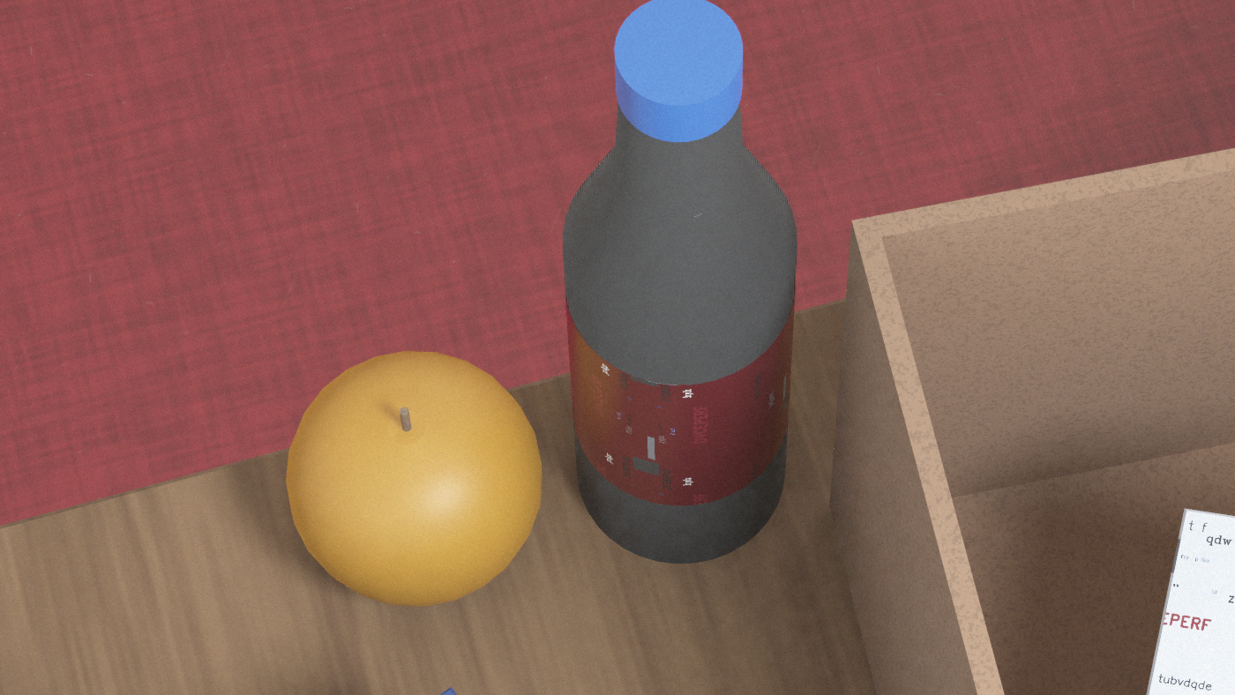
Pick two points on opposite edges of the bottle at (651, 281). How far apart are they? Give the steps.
Actual size ≈ 5.8 cm
Endpoints: (565, 281), (795, 281)
Apparent size = 795 - 565 = 230 px
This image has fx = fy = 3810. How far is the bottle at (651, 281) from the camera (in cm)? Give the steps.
Depth = focal length × actual size / apparent size = 3810 × 5.8 / 230 = 96.1 cm
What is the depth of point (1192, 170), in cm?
94.1
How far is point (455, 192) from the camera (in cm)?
212.0
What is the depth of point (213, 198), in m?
2.121
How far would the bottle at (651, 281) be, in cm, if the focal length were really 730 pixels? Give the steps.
Depth = focal length × actual size / apparent size = 730 × 5.8 / 230 = 18.4 cm
